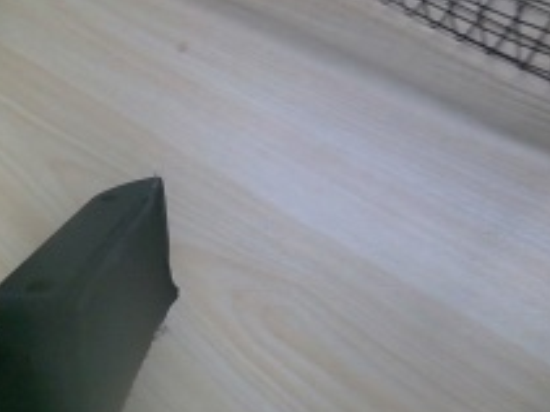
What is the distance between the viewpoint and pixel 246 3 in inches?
10.36

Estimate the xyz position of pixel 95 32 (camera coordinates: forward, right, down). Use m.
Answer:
(0.297, -0.092, -0.090)

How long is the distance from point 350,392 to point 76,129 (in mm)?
179

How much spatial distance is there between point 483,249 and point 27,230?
0.651ft

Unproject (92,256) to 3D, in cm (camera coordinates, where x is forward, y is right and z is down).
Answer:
(7.6, -2.3, 0.6)

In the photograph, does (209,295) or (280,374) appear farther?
(209,295)

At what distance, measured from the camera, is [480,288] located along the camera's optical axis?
181mm

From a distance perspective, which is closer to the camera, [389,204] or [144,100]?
[389,204]

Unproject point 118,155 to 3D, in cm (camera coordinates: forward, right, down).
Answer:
(26.2, -7.0, -2.3)

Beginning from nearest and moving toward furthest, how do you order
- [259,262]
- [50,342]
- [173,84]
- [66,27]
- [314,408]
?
[50,342]
[314,408]
[259,262]
[173,84]
[66,27]

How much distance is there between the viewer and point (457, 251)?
18.8 centimetres

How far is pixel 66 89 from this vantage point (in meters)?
0.290

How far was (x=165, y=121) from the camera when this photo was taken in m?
0.258

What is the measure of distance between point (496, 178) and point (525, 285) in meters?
0.038

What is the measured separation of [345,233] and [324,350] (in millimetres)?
42

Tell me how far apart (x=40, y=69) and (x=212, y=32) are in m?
0.101

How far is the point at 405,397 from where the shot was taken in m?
0.179

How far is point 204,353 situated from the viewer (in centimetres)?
21.2

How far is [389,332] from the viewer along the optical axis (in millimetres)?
188

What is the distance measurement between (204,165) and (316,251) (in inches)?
2.55

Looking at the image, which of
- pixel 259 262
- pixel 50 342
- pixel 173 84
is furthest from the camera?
pixel 173 84

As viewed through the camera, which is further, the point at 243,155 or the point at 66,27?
the point at 66,27

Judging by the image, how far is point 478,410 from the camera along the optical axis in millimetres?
170
